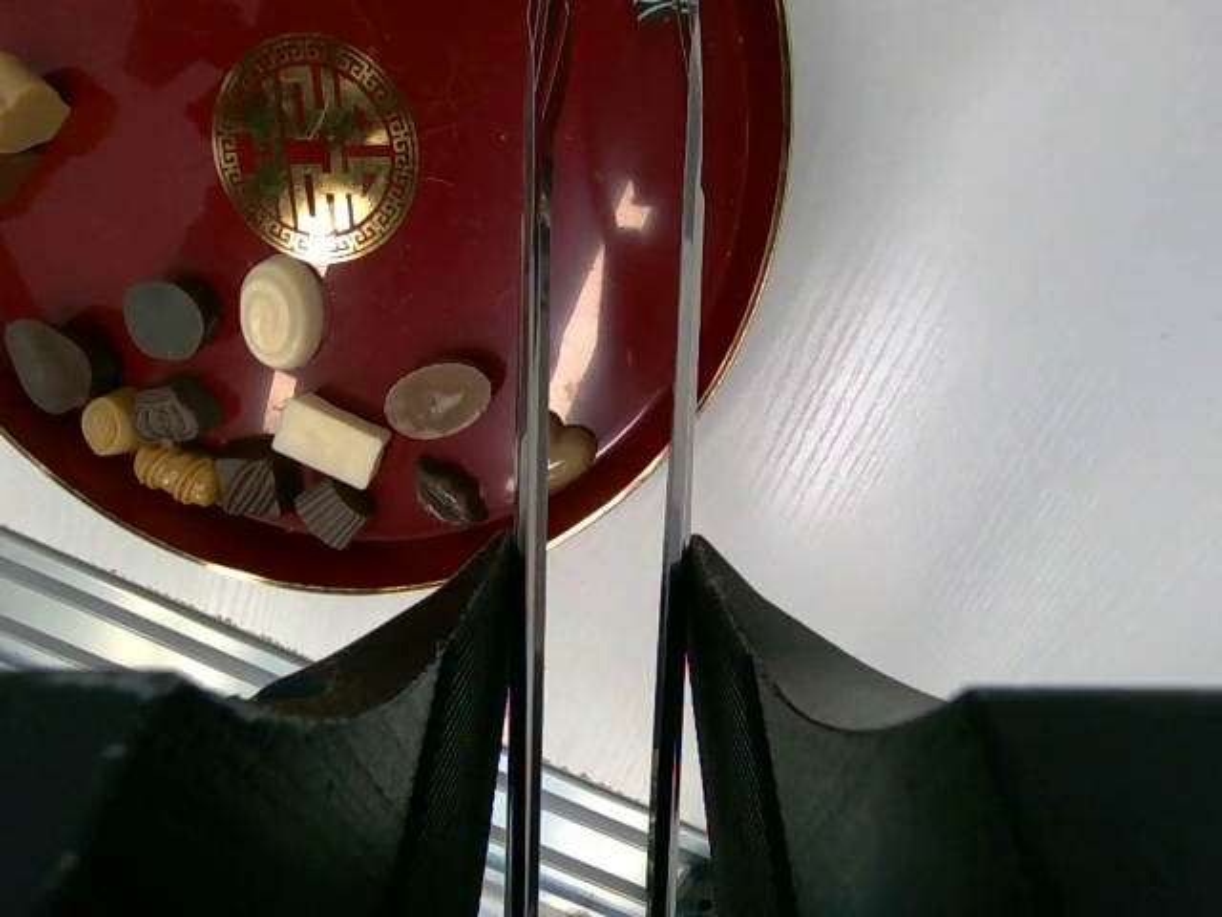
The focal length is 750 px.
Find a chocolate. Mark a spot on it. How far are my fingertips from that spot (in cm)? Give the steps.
Where the fingertips would meet: at (599, 548), depth ≈ 14.9 cm
Chocolate: at (333, 507), depth ≈ 26.9 cm
Forward = object depth - fingertip depth = 26.9 - 14.9 = 12.0 cm
Right of the fingertips ≈ -9.9 cm
Down from the fingertips ≈ 0.0 cm
Total distance = √(forward² + right² + down²) = √(12.0² + (-9.9)² + 0.0²) = 15.6 cm
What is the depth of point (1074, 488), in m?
0.260
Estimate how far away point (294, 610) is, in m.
0.309
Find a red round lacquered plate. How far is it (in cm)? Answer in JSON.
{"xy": [388, 109], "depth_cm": 23.7}
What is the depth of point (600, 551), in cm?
28.6
